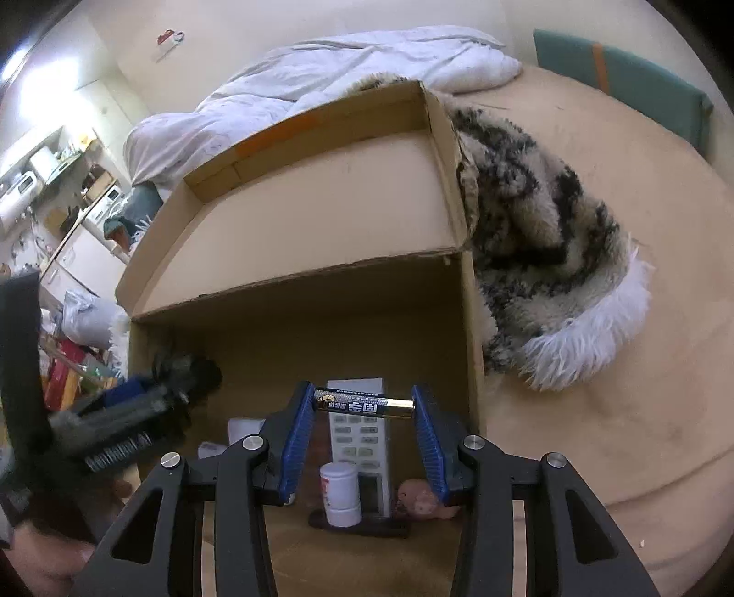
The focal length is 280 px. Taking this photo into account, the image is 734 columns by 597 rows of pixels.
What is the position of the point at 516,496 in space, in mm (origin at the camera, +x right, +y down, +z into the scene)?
(44, 52, 62)

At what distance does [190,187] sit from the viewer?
0.27 m

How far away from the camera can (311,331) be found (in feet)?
0.79

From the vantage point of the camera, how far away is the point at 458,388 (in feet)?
0.64

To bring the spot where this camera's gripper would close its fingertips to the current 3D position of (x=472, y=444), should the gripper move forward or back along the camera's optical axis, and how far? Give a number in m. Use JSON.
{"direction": "back", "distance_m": 0.055}

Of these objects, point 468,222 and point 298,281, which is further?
point 298,281

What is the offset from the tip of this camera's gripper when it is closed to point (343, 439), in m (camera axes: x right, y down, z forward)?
(-0.017, 0.054, 0.068)

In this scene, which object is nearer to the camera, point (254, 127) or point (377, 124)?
point (377, 124)

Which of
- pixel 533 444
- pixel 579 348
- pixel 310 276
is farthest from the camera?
pixel 533 444

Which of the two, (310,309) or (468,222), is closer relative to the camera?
(468,222)

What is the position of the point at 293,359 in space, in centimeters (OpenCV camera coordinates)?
(-6.4, 3.6, 24.3)

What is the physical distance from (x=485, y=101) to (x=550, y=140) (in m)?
0.33

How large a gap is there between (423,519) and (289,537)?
0.10m

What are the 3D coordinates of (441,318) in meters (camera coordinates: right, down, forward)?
(0.057, 0.000, 0.208)

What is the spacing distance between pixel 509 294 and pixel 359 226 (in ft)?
0.48

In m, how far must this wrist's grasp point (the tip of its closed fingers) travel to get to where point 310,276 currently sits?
0.06

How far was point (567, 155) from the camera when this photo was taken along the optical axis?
342 millimetres

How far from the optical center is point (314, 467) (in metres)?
0.21

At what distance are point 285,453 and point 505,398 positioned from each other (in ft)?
0.64

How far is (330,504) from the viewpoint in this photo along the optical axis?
0.542ft

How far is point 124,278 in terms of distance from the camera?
0.19 meters

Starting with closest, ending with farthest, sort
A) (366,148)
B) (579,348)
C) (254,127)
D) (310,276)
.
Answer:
1. (310,276)
2. (579,348)
3. (366,148)
4. (254,127)

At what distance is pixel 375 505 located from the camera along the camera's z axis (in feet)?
0.59

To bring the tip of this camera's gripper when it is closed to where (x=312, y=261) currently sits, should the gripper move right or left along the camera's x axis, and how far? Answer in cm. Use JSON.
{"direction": "left", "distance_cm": 2.8}

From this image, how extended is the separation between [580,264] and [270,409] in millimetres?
309

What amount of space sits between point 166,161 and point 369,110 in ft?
1.50

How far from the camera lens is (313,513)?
7.22 inches
